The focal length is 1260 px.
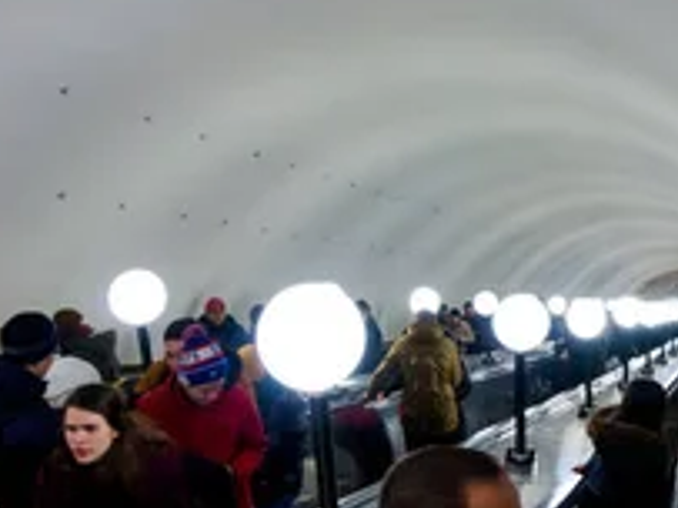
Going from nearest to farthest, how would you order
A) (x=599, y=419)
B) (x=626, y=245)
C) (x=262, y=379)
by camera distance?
(x=599, y=419), (x=262, y=379), (x=626, y=245)

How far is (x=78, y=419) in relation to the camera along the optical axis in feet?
15.0

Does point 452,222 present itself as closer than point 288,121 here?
No

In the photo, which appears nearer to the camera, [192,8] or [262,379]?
[262,379]

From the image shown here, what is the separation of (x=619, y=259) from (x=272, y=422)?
98.8 feet

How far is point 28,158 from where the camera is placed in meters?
11.3

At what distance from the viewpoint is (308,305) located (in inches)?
155

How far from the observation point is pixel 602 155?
1825cm

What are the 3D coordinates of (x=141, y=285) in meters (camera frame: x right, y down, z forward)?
(-1.49, 0.24, 9.76)

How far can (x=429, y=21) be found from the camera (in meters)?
11.0

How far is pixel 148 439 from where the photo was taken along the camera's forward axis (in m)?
4.76

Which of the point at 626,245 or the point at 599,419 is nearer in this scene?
the point at 599,419

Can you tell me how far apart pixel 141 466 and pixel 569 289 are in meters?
32.5

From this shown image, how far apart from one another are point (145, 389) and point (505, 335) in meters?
2.94

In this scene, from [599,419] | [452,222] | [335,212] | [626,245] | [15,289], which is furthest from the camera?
[626,245]

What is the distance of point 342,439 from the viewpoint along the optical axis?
30.7ft

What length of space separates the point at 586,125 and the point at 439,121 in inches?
74.8

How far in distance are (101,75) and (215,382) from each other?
5.23m

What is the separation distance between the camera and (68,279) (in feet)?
44.8

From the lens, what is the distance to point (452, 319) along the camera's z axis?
18.0 meters

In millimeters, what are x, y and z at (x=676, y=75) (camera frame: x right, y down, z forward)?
(2954, -1563, 10764)

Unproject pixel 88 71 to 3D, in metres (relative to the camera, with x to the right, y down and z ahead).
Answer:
(-2.02, -1.48, 10.33)

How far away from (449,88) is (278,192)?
2914 mm
